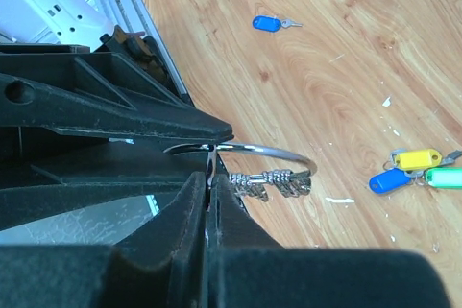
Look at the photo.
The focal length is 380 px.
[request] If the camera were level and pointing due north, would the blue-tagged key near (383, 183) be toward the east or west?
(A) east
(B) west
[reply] (A) east
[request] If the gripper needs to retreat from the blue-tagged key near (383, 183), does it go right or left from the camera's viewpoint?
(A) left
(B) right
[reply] (A) left
